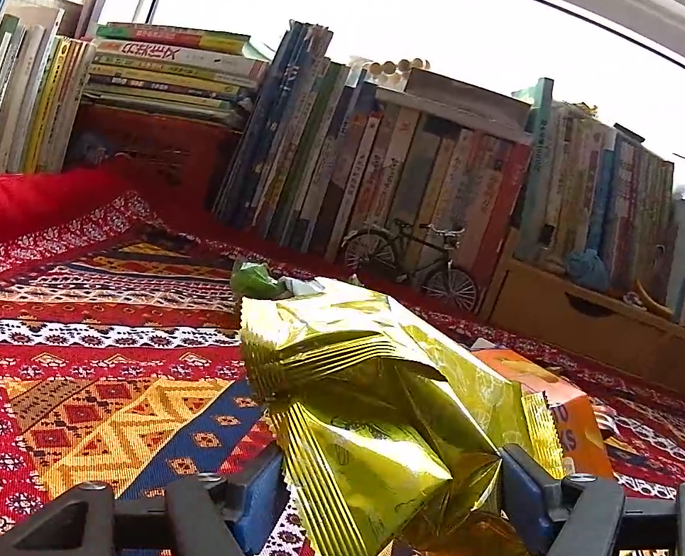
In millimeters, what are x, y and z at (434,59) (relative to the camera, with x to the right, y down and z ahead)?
(137, -349, 784)

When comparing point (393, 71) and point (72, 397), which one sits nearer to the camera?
point (72, 397)

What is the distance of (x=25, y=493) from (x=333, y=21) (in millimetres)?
811

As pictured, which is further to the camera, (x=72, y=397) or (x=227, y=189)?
(x=227, y=189)

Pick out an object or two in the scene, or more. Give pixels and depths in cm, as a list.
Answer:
- crumpled gold bag [381, 418]: 12.1 cm
- patterned cloth [47, 375]: 26.5 cm

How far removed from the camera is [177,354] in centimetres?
33.4

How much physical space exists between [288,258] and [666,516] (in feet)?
1.849

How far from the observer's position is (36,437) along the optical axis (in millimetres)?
214

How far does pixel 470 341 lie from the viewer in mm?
542

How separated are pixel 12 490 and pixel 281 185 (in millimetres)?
514

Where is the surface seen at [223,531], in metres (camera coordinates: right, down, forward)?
(-0.020, 0.040, 0.078)

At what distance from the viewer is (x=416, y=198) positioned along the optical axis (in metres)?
0.653

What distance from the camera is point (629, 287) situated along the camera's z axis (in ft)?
2.106

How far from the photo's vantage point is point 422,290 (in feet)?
2.064

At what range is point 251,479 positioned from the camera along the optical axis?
106 millimetres

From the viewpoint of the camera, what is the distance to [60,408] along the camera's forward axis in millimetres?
242

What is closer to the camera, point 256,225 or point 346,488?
point 346,488

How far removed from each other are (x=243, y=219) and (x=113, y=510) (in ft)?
1.896
